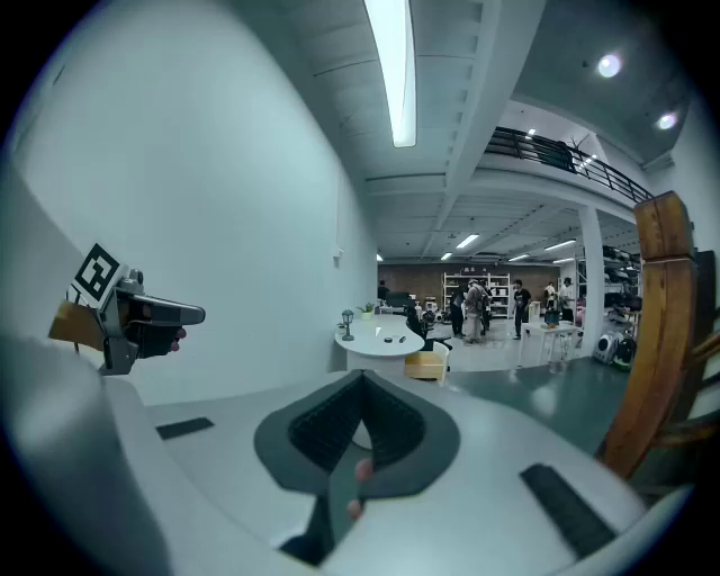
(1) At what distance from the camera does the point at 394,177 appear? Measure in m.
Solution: 2.123 m from the camera.
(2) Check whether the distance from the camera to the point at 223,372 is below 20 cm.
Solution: No
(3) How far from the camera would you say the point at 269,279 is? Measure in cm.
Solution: 63.8 cm, roughly.
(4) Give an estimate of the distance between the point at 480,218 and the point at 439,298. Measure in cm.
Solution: Close to 285.4 cm.
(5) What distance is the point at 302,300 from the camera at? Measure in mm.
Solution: It's 871 mm away.
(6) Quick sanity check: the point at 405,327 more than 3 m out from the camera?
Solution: No
